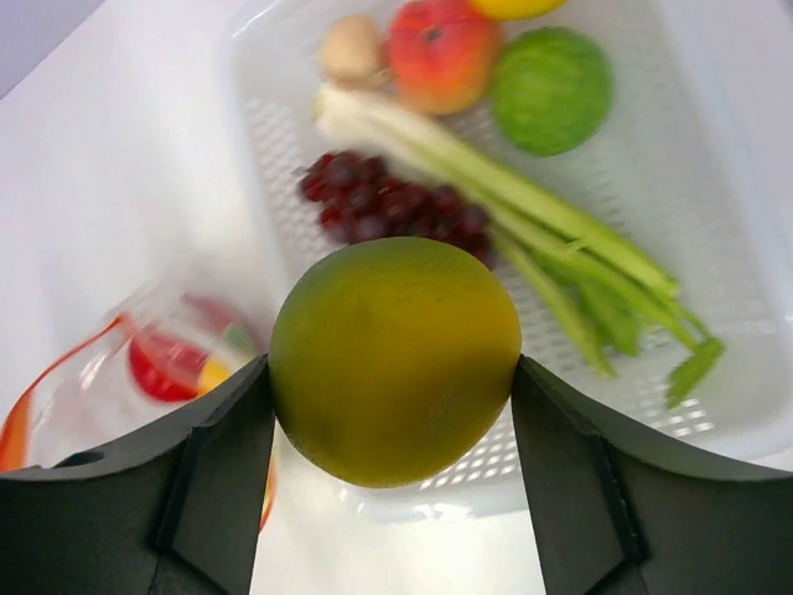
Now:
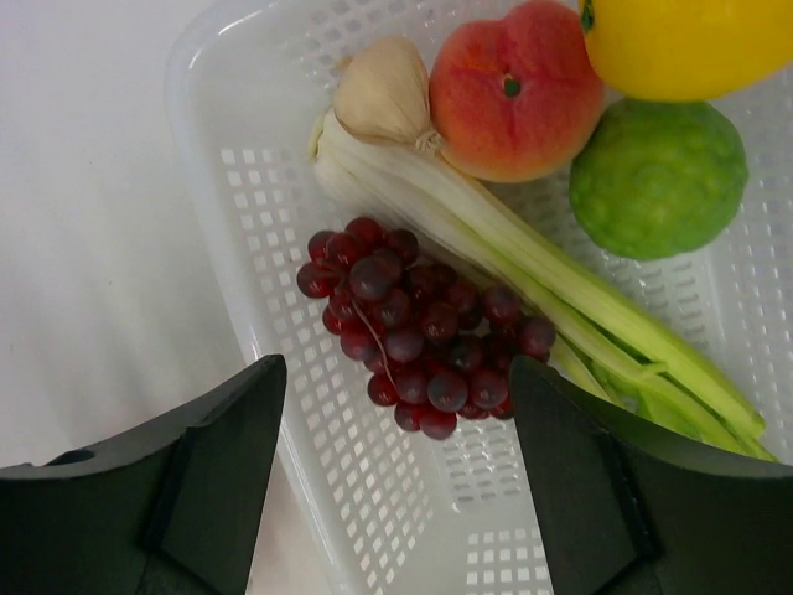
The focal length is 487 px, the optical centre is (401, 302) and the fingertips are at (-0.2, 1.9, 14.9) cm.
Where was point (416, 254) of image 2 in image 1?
[387, 172]
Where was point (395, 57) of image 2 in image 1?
[354, 23]
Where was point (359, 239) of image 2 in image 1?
[342, 159]
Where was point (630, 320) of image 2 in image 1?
[549, 206]
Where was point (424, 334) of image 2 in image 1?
[386, 217]
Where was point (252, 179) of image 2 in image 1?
[270, 123]
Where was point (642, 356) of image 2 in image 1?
[565, 236]
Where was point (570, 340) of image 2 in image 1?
[510, 231]
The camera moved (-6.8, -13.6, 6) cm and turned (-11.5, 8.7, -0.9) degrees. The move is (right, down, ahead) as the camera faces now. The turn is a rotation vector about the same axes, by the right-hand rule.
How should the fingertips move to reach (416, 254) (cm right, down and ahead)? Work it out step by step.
In image 1: (387, 172)
Lens distortion: small
Without the rotation = (387, 172) rotated by (11.5, -8.7, 0.9) degrees = (311, 55)
Parallax in y = 55 - 254 = -199 px
Pixels from centre = 55 - 302 = -247 px
Depth = (focal length * move down - pixels from centre * move ahead) / parallax = (487 * (-13.6) - (-247) * 6) / (-199) = (-6623.2 - (-1482)) / (-199) = -5141.2 / (-199) = 25.8 cm
Right of the camera = (x - centre x) * depth / focal length = (416 - 401) * 25.8 / 487 = 0.8 cm
Down from the camera = (y - centre y) * depth / focal length = (254 - 302) * 25.8 / 487 = -2.5 cm
From the fingertips = (right, down, depth) - fingertips = (0.8, -2.5, 25.8) - (-0.2, 1.9, 14.9) = (1.0, -4.4, 10.9) cm
Between the fingers? no
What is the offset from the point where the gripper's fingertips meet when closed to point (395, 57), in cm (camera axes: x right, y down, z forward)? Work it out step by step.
In image 1: (354, 23)
Lens distortion: small
Without the rotation = (354, 23) rotated by (11.5, -8.7, 0.9) degrees = (270, -139)
Parallax in y = -139 - 57 = -196 px
Pixels from centre = -139 - 302 = -441 px
Depth = (focal length * move down - pixels from centre * move ahead) / parallax = (487 * (-13.6) - (-441) * 6) / (-196) = (-6623.2 - (-2646)) / (-196) = -3977.2 / (-196) = 20.3 cm
Right of the camera = (x - centre x) * depth / focal length = (395 - 401) * 20.3 / 487 = -0.3 cm
Down from the camera = (y - centre y) * depth / focal length = (57 - 302) * 20.3 / 487 = -10.2 cm
From the fingertips = (right, down, depth) - fingertips = (-0.3, -10.2, 20.3) - (-0.2, 1.9, 14.9) = (-0.1, -12.1, 5.4) cm
Between the fingers? no
